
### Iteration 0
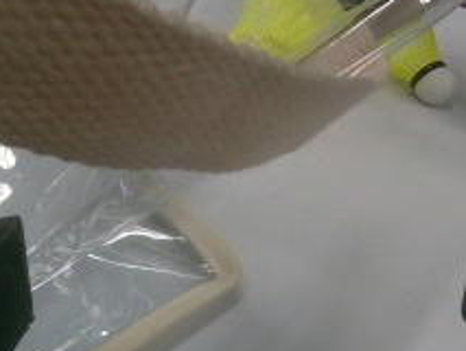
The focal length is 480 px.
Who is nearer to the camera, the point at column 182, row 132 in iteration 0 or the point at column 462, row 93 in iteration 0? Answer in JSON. {"estimate": "point at column 182, row 132 in iteration 0"}

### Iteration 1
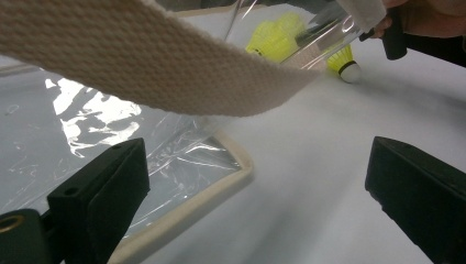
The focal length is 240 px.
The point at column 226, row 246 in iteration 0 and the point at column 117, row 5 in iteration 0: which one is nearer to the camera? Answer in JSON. {"estimate": "point at column 117, row 5 in iteration 0"}
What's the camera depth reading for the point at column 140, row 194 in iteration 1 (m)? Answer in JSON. {"estimate_m": 0.084}
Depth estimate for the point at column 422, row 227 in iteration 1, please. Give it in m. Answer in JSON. {"estimate_m": 0.068}
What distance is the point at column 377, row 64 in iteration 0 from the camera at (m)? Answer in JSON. {"estimate_m": 0.134}
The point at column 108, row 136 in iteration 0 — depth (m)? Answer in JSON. {"estimate_m": 0.060}
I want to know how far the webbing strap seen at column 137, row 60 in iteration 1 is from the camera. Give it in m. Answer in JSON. {"estimate_m": 0.050}
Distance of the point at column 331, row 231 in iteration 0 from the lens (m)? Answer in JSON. {"estimate_m": 0.224}
